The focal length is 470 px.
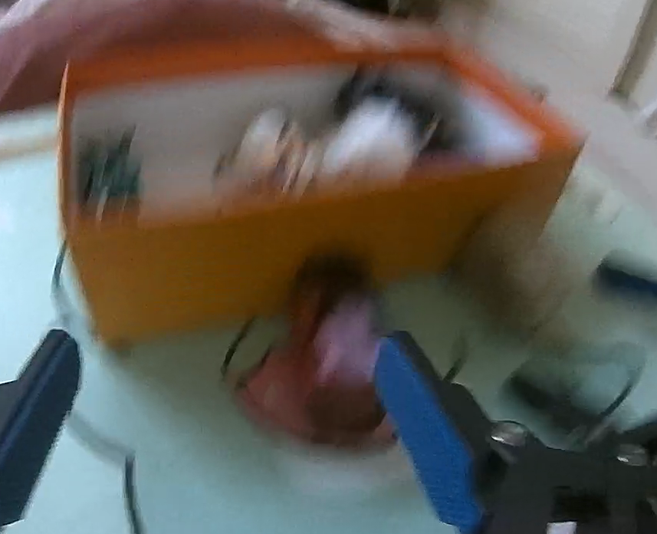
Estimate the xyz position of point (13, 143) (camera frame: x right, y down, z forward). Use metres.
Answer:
(-0.209, -0.081, 0.255)

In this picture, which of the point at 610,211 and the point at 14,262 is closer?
the point at 14,262

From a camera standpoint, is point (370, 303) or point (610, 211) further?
point (610, 211)

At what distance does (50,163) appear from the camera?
24.6cm

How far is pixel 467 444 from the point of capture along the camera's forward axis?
0.080m

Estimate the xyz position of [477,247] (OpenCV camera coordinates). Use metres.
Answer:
(0.075, -0.008, 0.228)

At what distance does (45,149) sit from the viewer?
25.5 cm

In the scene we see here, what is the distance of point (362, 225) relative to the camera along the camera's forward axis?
0.186m

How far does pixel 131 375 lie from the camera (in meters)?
0.172

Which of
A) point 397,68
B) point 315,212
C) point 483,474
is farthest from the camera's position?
point 397,68

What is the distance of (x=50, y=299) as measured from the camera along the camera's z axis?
186 mm

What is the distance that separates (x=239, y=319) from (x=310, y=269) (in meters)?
0.039

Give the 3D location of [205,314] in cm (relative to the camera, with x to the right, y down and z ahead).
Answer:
(-5.0, 2.0, 18.7)

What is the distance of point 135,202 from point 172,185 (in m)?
0.028

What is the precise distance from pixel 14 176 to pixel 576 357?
1.085 ft

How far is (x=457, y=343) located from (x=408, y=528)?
0.287 ft

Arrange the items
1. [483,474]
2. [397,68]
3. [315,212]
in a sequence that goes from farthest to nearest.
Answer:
[397,68]
[315,212]
[483,474]

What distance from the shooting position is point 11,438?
6.4 centimetres

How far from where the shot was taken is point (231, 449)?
16.2 centimetres

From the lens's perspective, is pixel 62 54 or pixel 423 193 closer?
pixel 423 193

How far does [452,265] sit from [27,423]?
21.1 cm

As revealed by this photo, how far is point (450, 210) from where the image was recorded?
207 mm

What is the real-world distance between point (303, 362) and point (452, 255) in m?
0.105
